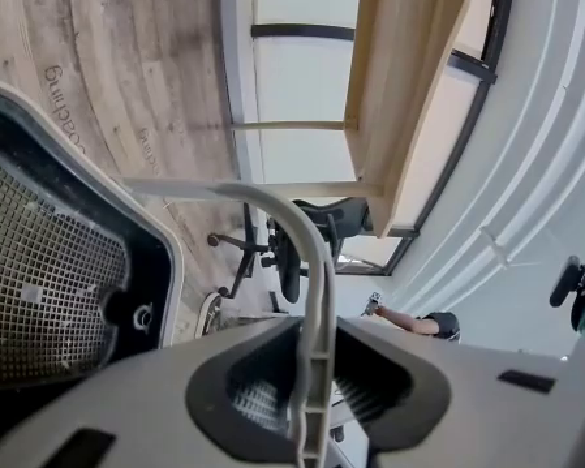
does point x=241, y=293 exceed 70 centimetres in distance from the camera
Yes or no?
yes
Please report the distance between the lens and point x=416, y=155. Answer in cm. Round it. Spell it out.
one hundred thirty-three centimetres
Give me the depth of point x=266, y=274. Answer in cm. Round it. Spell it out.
two hundred forty-two centimetres
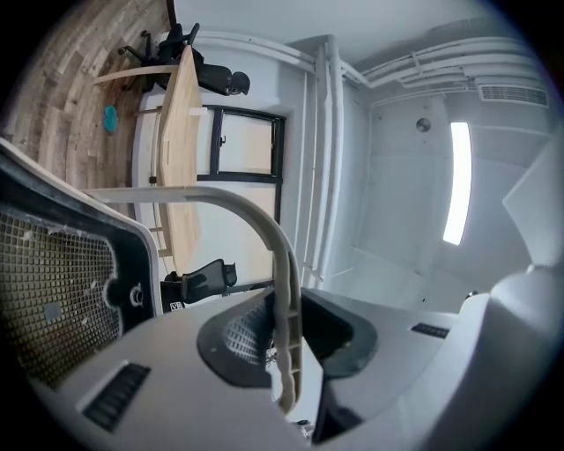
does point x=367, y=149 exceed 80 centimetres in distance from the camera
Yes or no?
yes
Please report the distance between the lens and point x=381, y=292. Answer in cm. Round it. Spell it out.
one hundred seventy-one centimetres
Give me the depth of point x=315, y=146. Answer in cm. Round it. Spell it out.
one hundred thirty-two centimetres
